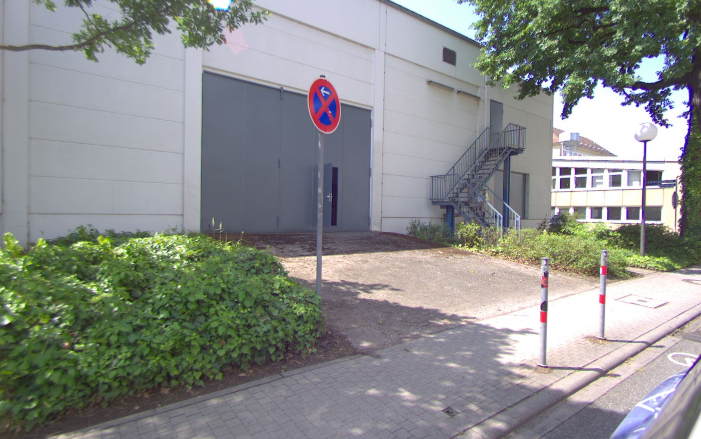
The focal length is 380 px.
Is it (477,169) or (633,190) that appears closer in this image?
(477,169)

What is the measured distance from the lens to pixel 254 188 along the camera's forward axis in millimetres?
10799

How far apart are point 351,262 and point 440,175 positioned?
8.24 metres

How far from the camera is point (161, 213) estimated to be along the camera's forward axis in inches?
365

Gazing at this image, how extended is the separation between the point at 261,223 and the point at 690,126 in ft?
46.9

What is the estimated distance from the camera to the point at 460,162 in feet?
53.2

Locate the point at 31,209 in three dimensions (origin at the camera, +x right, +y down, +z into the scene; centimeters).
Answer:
(-666, -19, 782)

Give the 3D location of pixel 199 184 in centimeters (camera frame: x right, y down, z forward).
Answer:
(-392, -87, 976)

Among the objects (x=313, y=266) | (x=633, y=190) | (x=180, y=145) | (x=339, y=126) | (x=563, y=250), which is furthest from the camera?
(x=633, y=190)

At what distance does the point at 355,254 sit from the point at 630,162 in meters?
29.8

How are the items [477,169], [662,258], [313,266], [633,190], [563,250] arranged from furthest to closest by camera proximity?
[633,190]
[477,169]
[662,258]
[563,250]
[313,266]

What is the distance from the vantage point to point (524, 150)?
19.0 m

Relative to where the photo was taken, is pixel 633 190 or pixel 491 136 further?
pixel 633 190

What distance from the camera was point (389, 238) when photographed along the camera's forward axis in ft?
36.7

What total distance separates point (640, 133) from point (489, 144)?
666 cm

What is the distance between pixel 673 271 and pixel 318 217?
9.59m

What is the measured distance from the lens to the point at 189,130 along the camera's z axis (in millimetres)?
9568

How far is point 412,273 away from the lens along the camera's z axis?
7281 mm

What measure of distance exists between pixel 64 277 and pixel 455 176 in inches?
578

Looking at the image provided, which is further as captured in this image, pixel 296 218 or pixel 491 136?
pixel 491 136

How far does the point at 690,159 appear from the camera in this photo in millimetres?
12232

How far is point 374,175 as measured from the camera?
13328 mm

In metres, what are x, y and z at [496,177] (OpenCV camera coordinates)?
(6.76, -1.87, 17.67)
